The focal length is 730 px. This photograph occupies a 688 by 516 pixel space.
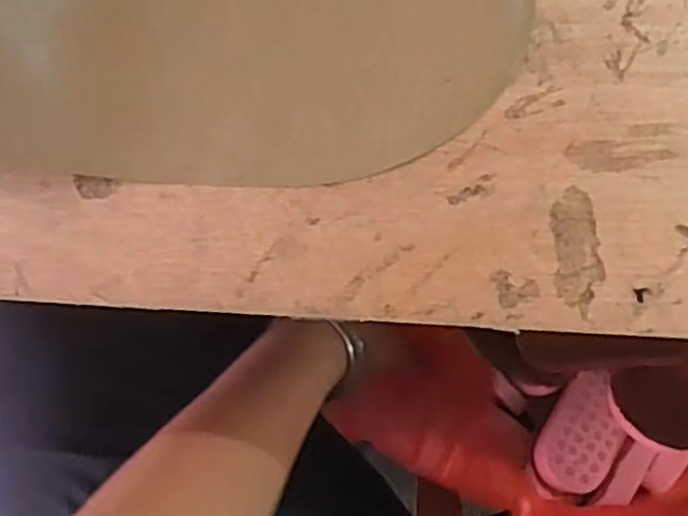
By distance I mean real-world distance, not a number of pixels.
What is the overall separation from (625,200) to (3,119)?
0.220m

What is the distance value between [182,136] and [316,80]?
0.174ft

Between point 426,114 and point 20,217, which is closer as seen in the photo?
point 426,114

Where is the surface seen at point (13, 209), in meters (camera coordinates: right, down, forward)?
(-0.123, -0.018, 0.283)

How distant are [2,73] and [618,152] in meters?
0.219

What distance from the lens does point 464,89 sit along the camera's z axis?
10.02 inches

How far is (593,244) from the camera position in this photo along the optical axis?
24.3 cm

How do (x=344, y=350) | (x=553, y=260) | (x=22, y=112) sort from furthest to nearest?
1. (x=344, y=350)
2. (x=22, y=112)
3. (x=553, y=260)

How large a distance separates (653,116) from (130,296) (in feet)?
0.639

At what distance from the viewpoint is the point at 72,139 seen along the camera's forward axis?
0.275 metres

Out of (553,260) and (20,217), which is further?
(20,217)

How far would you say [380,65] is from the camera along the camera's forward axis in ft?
0.856

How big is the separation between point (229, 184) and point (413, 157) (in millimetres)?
67

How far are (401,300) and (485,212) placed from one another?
42 millimetres

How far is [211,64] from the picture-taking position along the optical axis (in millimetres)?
272

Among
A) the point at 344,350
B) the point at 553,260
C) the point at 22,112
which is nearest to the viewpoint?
the point at 553,260

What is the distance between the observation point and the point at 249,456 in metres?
0.357

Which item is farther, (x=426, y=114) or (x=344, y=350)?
(x=344, y=350)

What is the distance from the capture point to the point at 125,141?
274 millimetres

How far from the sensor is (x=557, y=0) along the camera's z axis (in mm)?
253

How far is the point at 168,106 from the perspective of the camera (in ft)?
0.890

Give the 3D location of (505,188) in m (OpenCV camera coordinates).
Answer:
(0.057, -0.024, 0.250)

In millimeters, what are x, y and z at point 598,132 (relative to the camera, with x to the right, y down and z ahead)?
(88, -43, 246)
